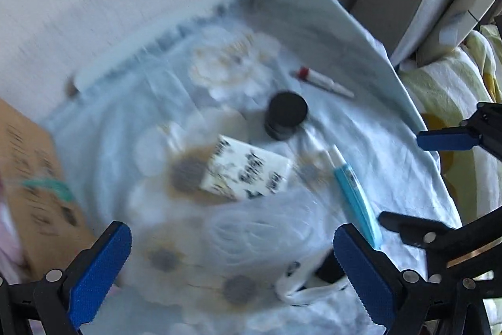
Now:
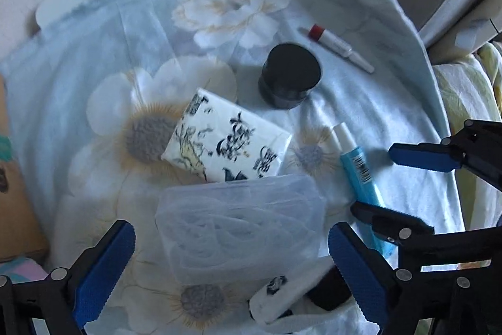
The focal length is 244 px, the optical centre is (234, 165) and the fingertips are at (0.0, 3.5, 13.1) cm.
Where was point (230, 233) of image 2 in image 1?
[255, 234]
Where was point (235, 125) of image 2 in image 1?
[249, 158]
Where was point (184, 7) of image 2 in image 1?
[197, 66]
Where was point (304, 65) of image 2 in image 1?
[295, 107]
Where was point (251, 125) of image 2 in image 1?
[260, 158]
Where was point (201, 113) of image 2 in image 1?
[224, 153]
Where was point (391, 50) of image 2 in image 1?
[367, 74]
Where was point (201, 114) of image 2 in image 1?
[224, 153]
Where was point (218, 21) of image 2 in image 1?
[226, 76]
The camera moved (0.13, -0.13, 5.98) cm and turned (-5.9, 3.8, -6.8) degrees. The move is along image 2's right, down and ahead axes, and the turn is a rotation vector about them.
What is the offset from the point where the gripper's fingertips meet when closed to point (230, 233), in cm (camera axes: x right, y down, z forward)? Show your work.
Match in image 1: (255, 234)
Lens distortion: too large to triangulate
Estimated depth ≈ 12.9 cm
Right of the camera = (x − centre x) × depth ÷ focal length = (230 − 234) × 12.9 ÷ 244 = -0.2 cm
Down from the camera = (y − centre y) × depth ÷ focal length = (233 − 165) × 12.9 ÷ 244 = 3.6 cm
Offset = (right, down, depth) − fingertips = (-0.2, 3.6, 12.9) − (0.0, 3.5, 13.1) = (-0.2, 0.1, -0.2) cm
Would the fingertips close on that exact spot? yes
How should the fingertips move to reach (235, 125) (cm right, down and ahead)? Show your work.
Match in image 1: (249, 158)
Lens distortion: small
With the camera's turn undone = (249, 158) rotated by (5.9, -3.8, 6.8) degrees = (235, 134)
Disparity in y = 134 − 125 = 9 px, too small to triangulate
Estimated depth ≈ 15.6 cm
Right of the camera = (x − centre x) × depth ÷ focal length = (235 − 234) × 15.6 ÷ 244 = 0.1 cm
Down from the camera = (y − centre y) × depth ÷ focal length = (125 − 165) × 15.6 ÷ 244 = -2.6 cm
Offset = (right, down, depth) − fingertips = (0.1, -2.6, 15.6) − (0.0, 3.5, 13.1) = (0.1, -6.1, 2.5) cm
Would the fingertips close on that exact spot? no
